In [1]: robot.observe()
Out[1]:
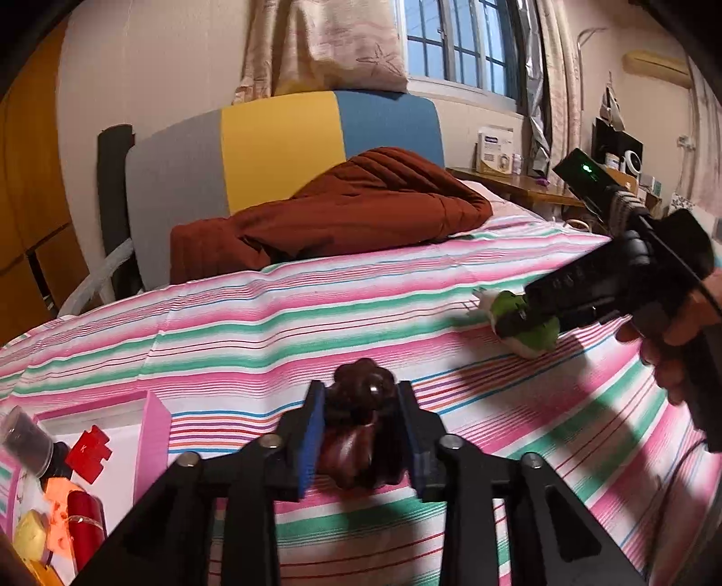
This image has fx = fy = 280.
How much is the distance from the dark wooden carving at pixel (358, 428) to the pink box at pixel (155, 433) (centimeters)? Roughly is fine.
13
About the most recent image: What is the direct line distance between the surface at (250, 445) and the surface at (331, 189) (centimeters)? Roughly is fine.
53
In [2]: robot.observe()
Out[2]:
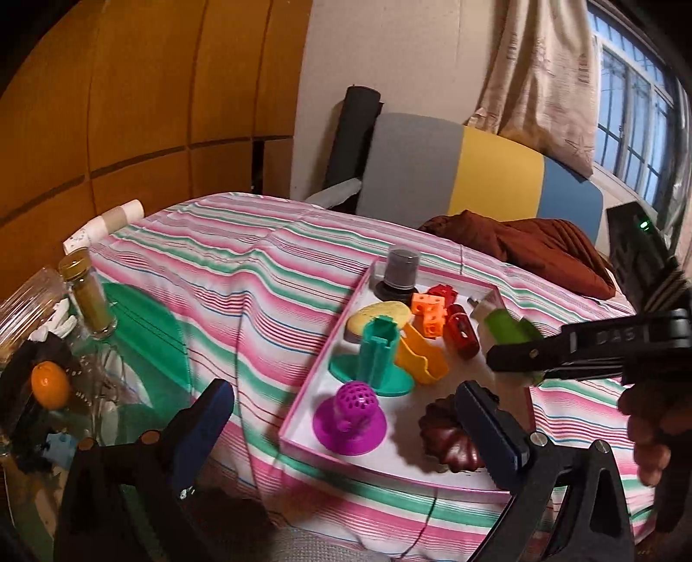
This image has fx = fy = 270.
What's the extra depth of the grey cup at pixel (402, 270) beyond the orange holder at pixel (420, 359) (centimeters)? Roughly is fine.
10
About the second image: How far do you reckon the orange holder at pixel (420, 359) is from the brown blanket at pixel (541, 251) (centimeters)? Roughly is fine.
52
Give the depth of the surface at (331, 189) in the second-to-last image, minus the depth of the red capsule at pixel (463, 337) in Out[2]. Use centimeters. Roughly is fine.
26
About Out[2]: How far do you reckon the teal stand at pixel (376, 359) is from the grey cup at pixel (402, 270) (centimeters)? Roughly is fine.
15
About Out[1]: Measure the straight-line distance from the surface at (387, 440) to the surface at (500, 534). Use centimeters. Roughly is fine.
8
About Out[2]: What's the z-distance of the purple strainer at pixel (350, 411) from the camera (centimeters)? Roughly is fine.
16
